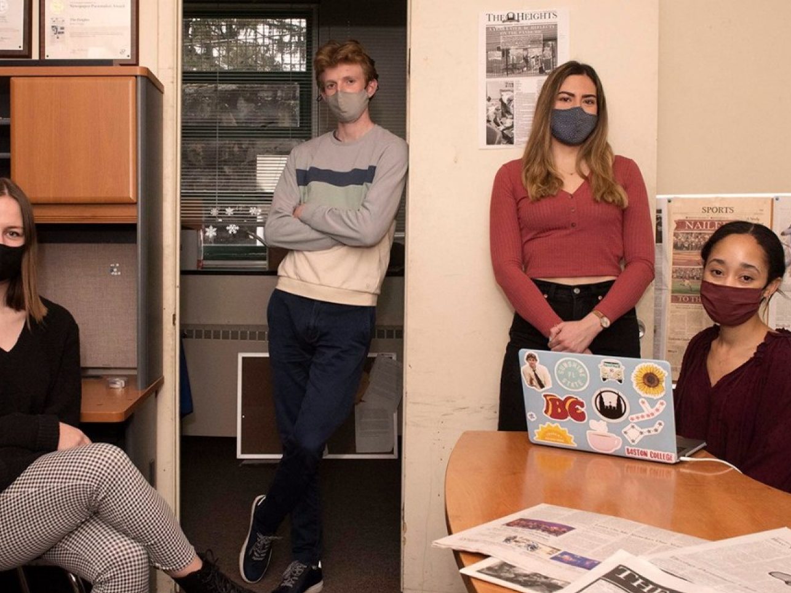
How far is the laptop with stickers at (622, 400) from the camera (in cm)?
161.1
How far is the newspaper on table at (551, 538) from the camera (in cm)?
115.7
